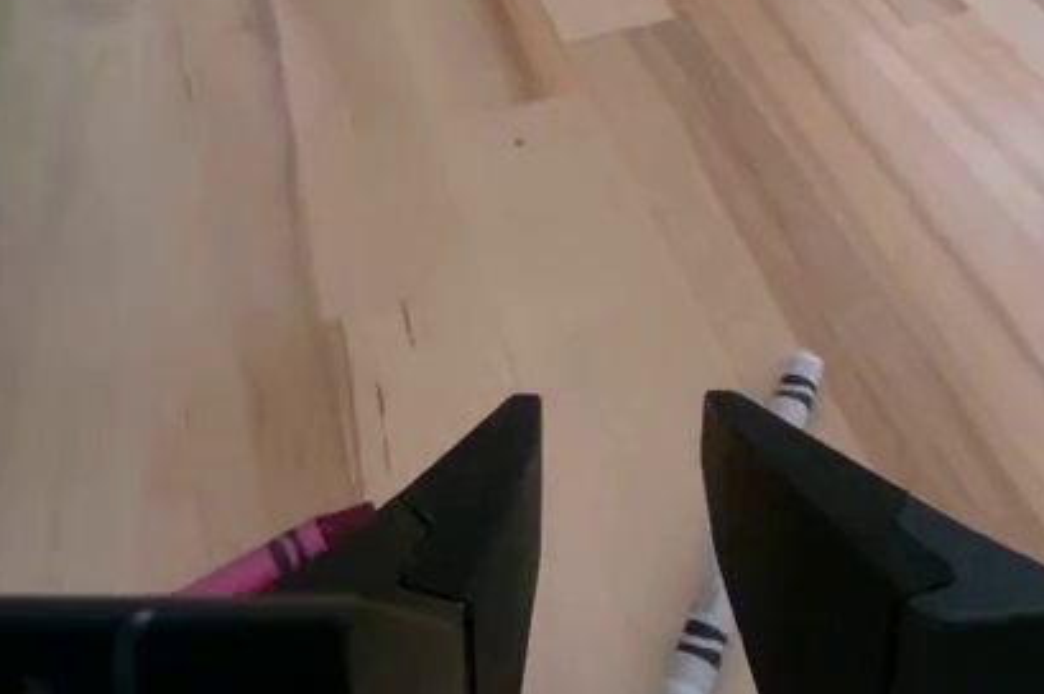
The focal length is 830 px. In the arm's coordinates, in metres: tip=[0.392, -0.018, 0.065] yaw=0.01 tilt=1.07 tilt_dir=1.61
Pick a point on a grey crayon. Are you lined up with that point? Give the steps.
Grey crayon: pixel (698, 664)
Spot straight below the gripper: (624, 611)
Gap right in the image: about 0.014 m
Gap up in the image: about -0.010 m
Image right, in the arm's axes = (cos(yaw), sin(yaw)) = (cos(0.01), sin(0.01)) = (1.000, 0.010)
Image up, in the arm's axes = (-sin(yaw), cos(yaw)) = (-0.010, 1.000)
Move = gap right * image right + gap up * image up = 0.014 * (1.000, 0.010) + (-0.010) * (-0.010, 1.000) = (0.014, -0.010) m
Goal = tip + move = (0.392, -0.018) + (0.014, -0.010) = (0.406, -0.028) m
Distance to move = sqrt(0.014^2 + (-0.010)^2) = 0.017 m
Lined up (within 0.02 m)? 0.017 < 0.02, so yes
